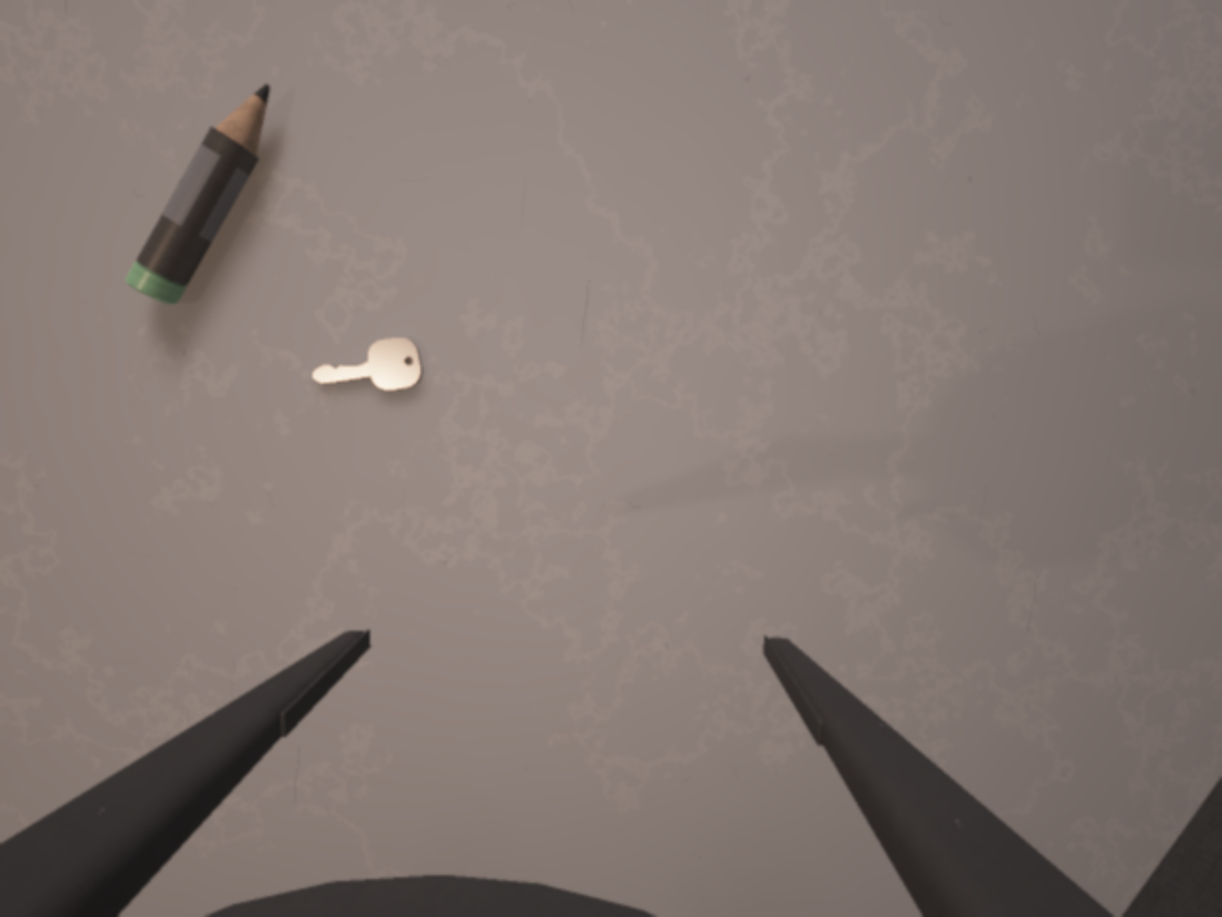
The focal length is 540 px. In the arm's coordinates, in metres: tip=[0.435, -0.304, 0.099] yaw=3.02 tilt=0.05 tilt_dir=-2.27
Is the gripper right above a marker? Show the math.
Marker: at (201, 203)
Going straight down, the gripper lands at: (577, 555)
Gap right in the picture ≈ -0.145 m
Gap up in the picture ≈ 0.139 m
Picture right, in the arm's axes = (cos(yaw), sin(yaw)) = (cos(3.02), sin(3.02)) = (-0.993, 0.121)
Picture up, in the arm's axes = (-sin(yaw), cos(yaw)) = (-0.121, -0.993)
Move = gap right × picture right + gap up × picture up = -0.145 × (-0.993, 0.121) + 0.139 × (-0.121, -0.993) = (0.127, -0.156) m
Target = tip + move = (0.435, -0.304) + (0.127, -0.156) = (0.562, -0.460) m
Length of the move = √(0.127² + (-0.156)²) = 0.201 m
Lined up (within 0.02 m)? 0.201 ≥ 0.02, so no
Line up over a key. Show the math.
Key: at (380, 365)
Going straight down, the gripper lands at: (577, 555)
Gap right in the picture ≈ -0.082 m
Gap up in the picture ≈ 0.081 m
Picture right, in the arm's axes = (cos(yaw), sin(yaw)) = (cos(3.02), sin(3.02)) = (-0.993, 0.121)
Picture up, in the arm's axes = (-sin(yaw), cos(yaw)) = (-0.121, -0.993)
Move = gap right × picture right + gap up × picture up = -0.082 × (-0.993, 0.121) + 0.081 × (-0.121, -0.993) = (0.072, -0.090) m
Target = tip + move = (0.435, -0.304) + (0.072, -0.090) = (0.507, -0.394) m
Length of the move = √(0.072² + (-0.090)²) = 0.115 m
Lined up already (within 0.02 m)? 0.115 ≥ 0.02, so no
